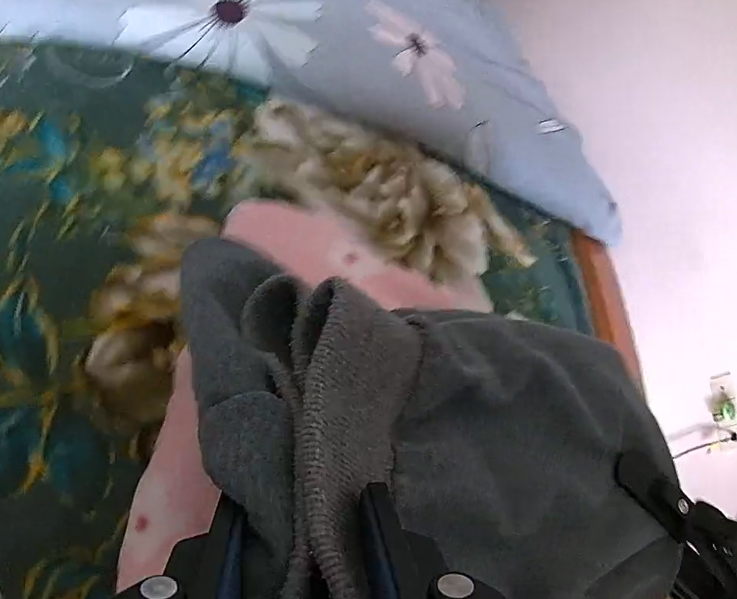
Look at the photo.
<question>Which is closer to where the photo was taken from, the surface at (691, 238) or the surface at (384, 586)?</question>
<answer>The surface at (384, 586).</answer>
<question>the surface at (156, 427) or the surface at (303, 137) nearer to camera</question>
<answer>The surface at (156, 427).</answer>
<question>Quick one: depth of the surface at (159, 187), in metres?</question>
<answer>Approximately 0.298 meters.</answer>
<question>Which is the more faraway one, the surface at (621, 92) or the surface at (487, 536)?</question>
<answer>The surface at (621, 92).</answer>
<question>The surface at (487, 536) from the surface at (156, 427), distance, in metres?</question>
<answer>Approximately 0.180 meters.</answer>
